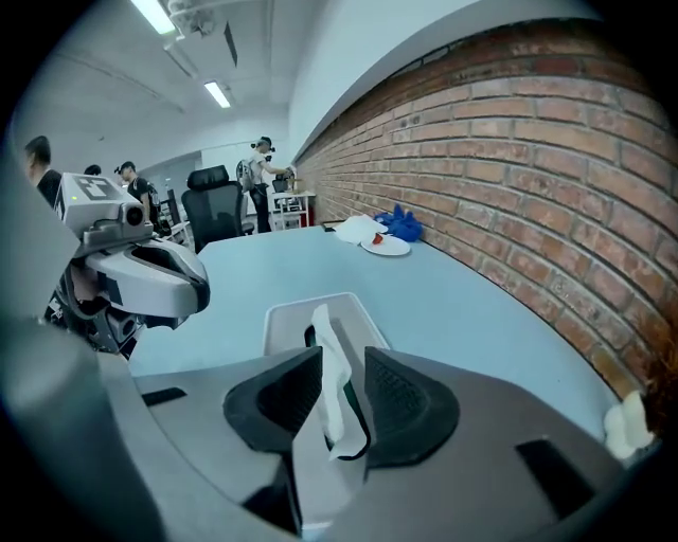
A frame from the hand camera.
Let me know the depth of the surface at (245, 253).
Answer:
45.7cm
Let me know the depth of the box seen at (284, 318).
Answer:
18.4cm
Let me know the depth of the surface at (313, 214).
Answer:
240.6cm
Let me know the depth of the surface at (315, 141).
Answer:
165.8cm
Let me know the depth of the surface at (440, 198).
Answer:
44.2cm
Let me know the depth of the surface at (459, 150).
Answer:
33.0cm
